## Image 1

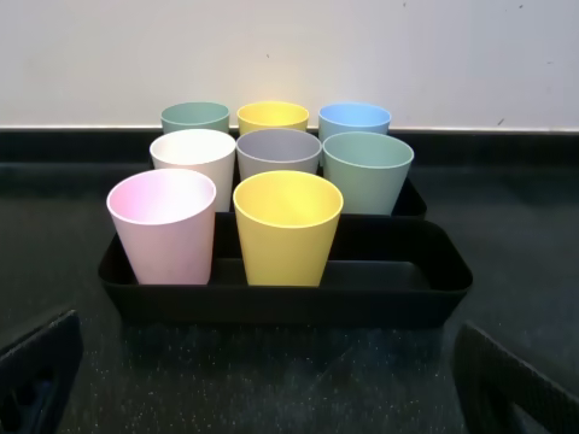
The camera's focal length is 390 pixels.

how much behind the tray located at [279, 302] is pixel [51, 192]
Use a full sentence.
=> Seen from the camera, pixel [51, 192] lies further off than the tray located at [279, 302] by about 15.7cm.
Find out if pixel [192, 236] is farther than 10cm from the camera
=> Yes
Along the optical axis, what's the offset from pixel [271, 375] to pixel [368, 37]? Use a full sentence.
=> Relative to the camera, pixel [368, 37] is deeper than pixel [271, 375] by 18.5cm.
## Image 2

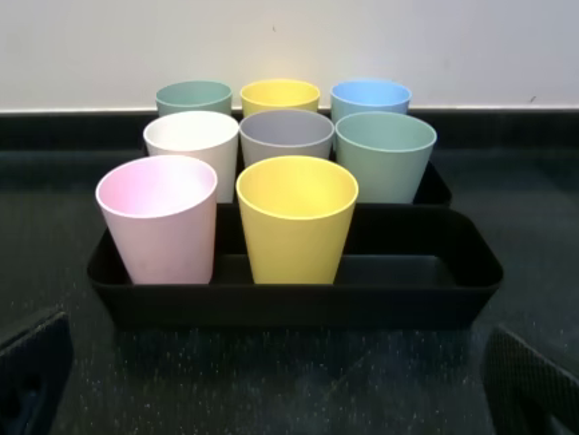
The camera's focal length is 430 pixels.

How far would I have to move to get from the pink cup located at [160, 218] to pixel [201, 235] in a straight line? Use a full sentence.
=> The pink cup located at [160, 218] and pixel [201, 235] are 3.7cm apart.
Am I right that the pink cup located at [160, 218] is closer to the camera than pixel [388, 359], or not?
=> Yes
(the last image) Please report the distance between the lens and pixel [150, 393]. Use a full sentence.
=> Pixel [150, 393] is at a depth of 24.2cm.
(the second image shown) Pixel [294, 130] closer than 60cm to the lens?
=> Yes
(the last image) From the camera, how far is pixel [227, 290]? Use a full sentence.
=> The camera sees pixel [227, 290] at a depth of 25.9cm.
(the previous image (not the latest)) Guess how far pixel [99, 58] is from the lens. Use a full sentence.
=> The photo places pixel [99, 58] at a depth of 43.1cm.
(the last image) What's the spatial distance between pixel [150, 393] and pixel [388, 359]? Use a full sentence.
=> The 3D distance between pixel [150, 393] and pixel [388, 359] comes to 14.2cm.
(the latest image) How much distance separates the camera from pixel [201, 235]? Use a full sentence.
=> From where the picture was taken, pixel [201, 235] is about 26.3cm away.
